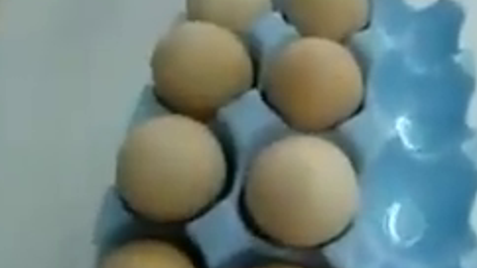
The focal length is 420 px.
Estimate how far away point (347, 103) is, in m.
0.154
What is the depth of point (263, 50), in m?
0.177
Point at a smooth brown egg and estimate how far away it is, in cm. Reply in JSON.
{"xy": [202, 64], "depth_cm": 15.5}
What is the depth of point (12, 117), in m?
0.208
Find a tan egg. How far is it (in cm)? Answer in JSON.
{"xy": [312, 77], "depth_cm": 15.4}
